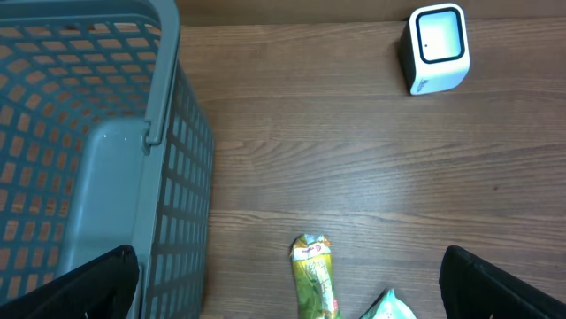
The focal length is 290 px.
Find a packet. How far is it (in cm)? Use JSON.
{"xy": [311, 260], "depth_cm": 41.8}
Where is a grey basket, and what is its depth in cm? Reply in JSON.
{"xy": [107, 138], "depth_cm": 53.0}
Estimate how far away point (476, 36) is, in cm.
54.8
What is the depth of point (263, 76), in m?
0.558
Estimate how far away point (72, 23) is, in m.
0.300
